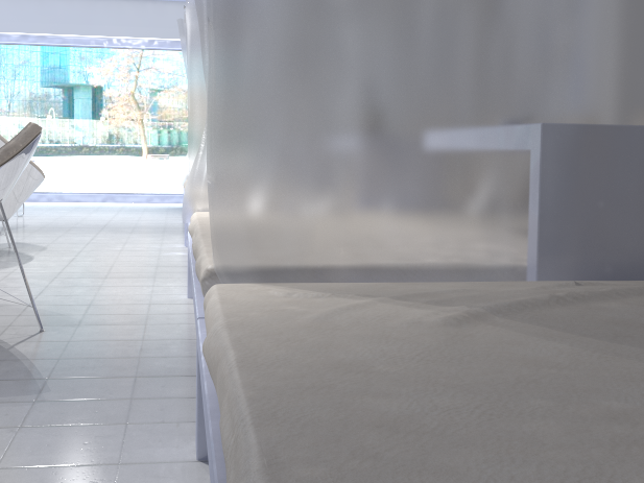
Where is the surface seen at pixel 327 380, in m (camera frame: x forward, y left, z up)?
(1.11, -0.01, -0.16)

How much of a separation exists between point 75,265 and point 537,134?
370 centimetres

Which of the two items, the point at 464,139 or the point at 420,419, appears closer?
the point at 420,419

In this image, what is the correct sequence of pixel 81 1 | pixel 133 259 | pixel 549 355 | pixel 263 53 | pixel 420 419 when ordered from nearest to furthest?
pixel 420 419
pixel 549 355
pixel 263 53
pixel 133 259
pixel 81 1

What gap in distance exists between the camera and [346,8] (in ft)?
6.68

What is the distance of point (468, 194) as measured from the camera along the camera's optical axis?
6.94ft

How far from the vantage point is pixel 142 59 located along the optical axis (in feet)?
42.1

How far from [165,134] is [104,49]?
4.64ft

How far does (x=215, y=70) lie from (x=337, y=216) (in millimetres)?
419

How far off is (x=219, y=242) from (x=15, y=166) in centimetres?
154

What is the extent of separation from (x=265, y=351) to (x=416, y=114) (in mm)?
956

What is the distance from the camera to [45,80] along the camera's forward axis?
12671 mm

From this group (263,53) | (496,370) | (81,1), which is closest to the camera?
(496,370)

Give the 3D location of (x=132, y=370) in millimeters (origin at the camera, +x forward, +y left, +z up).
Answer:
(2820, 573, -390)

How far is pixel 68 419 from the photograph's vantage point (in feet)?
7.57

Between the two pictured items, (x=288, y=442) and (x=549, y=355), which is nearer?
(x=288, y=442)

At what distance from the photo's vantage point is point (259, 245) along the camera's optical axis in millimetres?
2005

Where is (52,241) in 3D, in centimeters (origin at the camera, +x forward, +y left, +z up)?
(661, 191, 0)

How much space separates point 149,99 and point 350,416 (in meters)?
12.4

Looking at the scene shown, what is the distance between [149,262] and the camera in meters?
5.50

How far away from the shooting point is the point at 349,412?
97cm

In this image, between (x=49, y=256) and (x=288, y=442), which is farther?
(x=49, y=256)

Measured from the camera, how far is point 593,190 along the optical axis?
7.09ft
